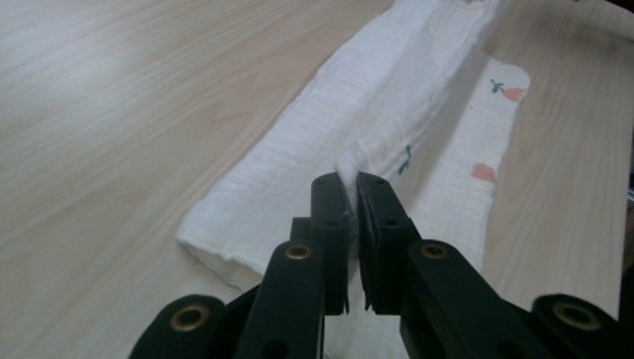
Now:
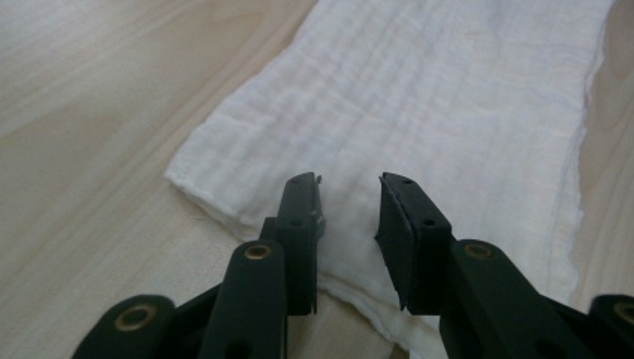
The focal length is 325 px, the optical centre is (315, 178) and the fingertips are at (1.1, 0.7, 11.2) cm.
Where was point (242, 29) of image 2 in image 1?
[236, 125]
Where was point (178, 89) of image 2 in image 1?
[188, 171]
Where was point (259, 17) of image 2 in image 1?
[249, 115]
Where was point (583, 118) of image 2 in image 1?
[492, 189]
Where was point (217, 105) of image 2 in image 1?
[215, 182]
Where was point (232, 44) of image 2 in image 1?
[228, 136]
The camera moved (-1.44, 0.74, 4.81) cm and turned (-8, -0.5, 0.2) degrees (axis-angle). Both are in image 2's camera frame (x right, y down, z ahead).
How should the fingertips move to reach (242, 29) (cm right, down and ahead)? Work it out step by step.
In image 1: (236, 125)
Lens distortion: small
Corrected for the turn = (236, 125) rotated by (8, 0.5, -0.2) degrees = (236, 77)
Disparity in y = 77 - 29 = 48 px
Pixels from centre = 77 - 178 = -101 px
Depth = (focal length * move down - pixels from centre * move ahead) / disparity = (325 * 0.74 - (-101) * 4.81) / 48 = (240.5 - (-485.81)) / 48 = 726.31 / 48 = 15.1 cm
Right of the camera = (x - centre x) * depth / focal length = (242 - 315) * 15.1 / 325 = -3.4 cm
Down from the camera = (y - centre y) * depth / focal length = (29 - 178) * 15.1 / 325 = -6.9 cm
Offset = (right, down, depth) - fingertips = (-3.4, -6.9, 15.1) - (1.1, 0.7, 11.2) = (-4.5, -7.6, 3.9) cm
Between the fingers? no
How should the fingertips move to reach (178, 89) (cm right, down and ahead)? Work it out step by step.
In image 1: (188, 171)
Lens distortion: small
Corrected for the turn = (188, 171) rotated by (8, 0.5, -0.2) degrees = (190, 126)
Disparity in y = 126 - 89 = 37 px
Pixels from centre = 126 - 178 = -52 px
Depth = (focal length * move down - pixels from centre * move ahead) / disparity = (325 * 0.74 - (-52) * 4.81) / 37 = (240.5 - (-250.12)) / 37 = 490.62 / 37 = 13.3 cm
Right of the camera = (x - centre x) * depth / focal length = (178 - 315) * 13.3 / 325 = -5.6 cm
Down from the camera = (y - centre y) * depth / focal length = (89 - 178) * 13.3 / 325 = -3.6 cm
Offset = (right, down, depth) - fingertips = (-5.6, -3.6, 13.3) - (1.1, 0.7, 11.2) = (-6.7, -4.3, 2.1) cm
Between the fingers? no
